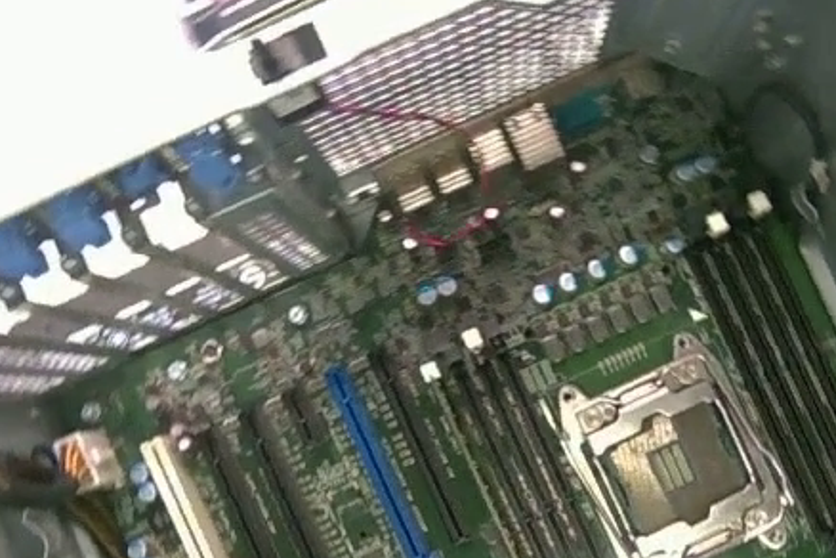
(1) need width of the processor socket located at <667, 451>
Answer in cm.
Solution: roughly 7.7 centimeters
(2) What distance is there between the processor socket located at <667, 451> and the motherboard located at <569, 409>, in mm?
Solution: The distance is about 47 millimeters.
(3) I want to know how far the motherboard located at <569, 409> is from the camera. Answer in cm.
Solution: The camera is 33.4 centimeters from the motherboard located at <569, 409>.
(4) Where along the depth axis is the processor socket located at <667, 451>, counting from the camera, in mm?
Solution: That's 334 millimeters.
